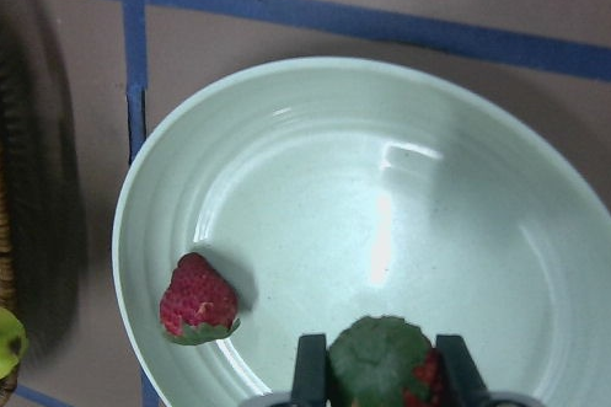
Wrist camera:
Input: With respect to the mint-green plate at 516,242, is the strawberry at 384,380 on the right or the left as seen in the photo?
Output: left
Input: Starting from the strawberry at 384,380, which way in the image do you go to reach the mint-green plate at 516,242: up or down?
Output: up
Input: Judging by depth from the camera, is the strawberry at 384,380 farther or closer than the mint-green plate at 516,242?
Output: closer
